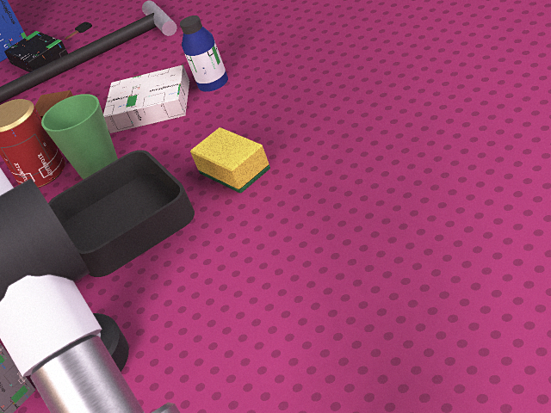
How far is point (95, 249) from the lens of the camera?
3.308 feet

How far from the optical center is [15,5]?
174.3 centimetres

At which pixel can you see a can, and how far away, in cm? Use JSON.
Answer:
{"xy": [24, 142], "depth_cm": 116.5}

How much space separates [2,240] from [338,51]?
0.847 meters

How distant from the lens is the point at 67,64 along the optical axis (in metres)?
1.447

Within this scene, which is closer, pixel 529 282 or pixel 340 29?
pixel 529 282

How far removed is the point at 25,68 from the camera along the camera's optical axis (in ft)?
4.919

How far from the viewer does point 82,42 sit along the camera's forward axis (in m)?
1.530

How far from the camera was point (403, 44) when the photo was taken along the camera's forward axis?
1.235 metres

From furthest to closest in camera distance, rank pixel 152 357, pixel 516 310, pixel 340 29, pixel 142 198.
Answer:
pixel 340 29 > pixel 142 198 > pixel 152 357 > pixel 516 310

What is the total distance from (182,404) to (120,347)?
101 millimetres

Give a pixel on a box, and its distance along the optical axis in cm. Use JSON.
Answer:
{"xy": [146, 99], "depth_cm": 125.6}

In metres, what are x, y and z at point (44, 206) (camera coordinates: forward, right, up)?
(0.512, -0.139, 0.000)

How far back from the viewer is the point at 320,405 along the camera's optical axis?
0.806m

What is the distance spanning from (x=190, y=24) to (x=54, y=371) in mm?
807

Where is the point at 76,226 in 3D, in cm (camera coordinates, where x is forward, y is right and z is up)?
(111.8, -26.2, -2.7)

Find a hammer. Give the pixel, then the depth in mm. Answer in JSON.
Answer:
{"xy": [84, 53], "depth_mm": 1451}

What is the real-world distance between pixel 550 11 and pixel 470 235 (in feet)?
1.473

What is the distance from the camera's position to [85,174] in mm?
1185

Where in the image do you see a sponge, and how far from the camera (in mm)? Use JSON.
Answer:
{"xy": [230, 159], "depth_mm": 1071}
